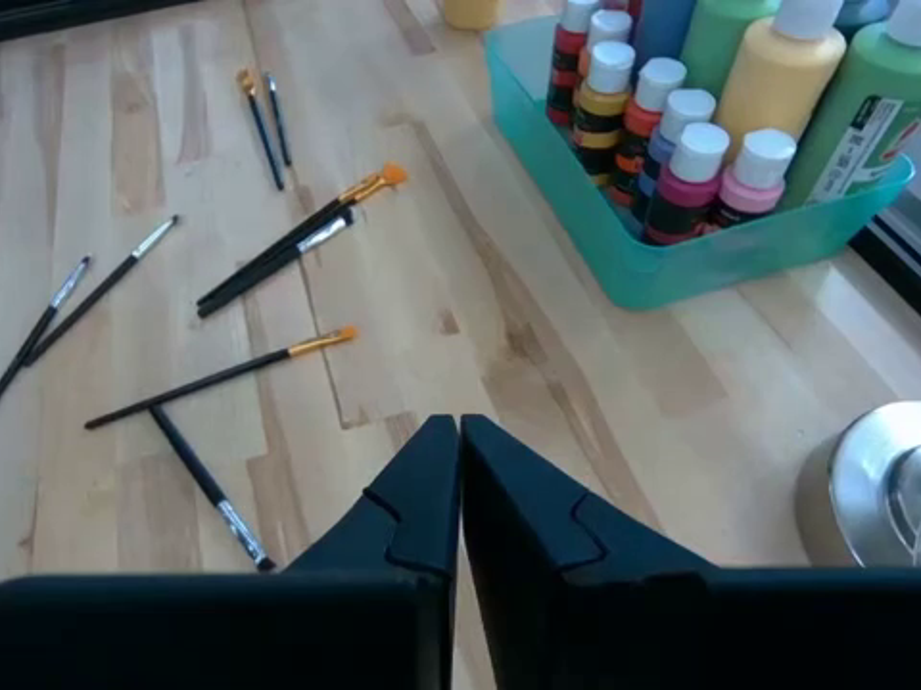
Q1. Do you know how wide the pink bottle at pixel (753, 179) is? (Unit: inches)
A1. 1.3

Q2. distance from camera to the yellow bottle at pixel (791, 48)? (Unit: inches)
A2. 12.4

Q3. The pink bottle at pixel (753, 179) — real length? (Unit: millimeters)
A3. 52

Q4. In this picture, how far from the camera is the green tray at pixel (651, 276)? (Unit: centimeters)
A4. 36.2

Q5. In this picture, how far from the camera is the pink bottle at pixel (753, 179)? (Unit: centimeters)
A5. 33.3

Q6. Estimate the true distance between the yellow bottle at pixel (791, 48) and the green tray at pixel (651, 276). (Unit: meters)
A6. 0.134

